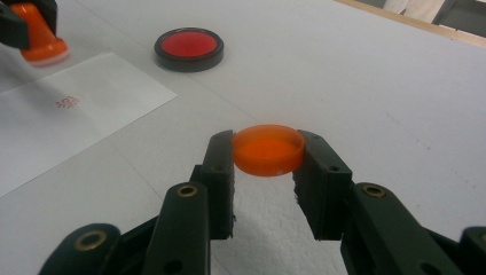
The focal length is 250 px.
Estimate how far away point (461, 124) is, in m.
0.204
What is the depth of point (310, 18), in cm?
33.7
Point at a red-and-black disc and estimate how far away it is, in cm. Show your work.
Pixel: (189, 47)
Edges: (155, 49), (222, 49)
Apparent span = 222 − 155 = 67 px
Real span ≈ 6.5 cm
Depth = focal length × real span ÷ apparent span = 250 × 6.5 ÷ 67 = 24.3 cm
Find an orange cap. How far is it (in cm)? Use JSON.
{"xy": [47, 52], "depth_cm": 15.5}
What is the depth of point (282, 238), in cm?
13.4
